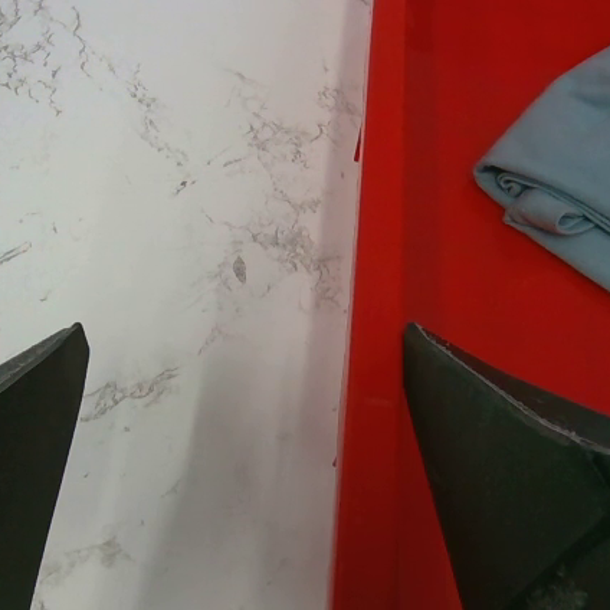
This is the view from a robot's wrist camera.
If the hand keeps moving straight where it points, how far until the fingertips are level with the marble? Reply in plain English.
The gripper's remaining advance to be level with the marble is 6.7 inches.
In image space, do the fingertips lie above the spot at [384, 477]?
Yes.
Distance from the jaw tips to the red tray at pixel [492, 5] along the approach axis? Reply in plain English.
Along where the gripper points, the separation between its tips and the red tray is 10.8 inches.
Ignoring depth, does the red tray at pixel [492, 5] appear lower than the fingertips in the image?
No.
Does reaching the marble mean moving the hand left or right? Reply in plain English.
The marble is positioned to the gripper's left.
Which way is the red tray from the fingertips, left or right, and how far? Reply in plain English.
To line the gripper up with the red tray, it needs to move 6.3 inches right.
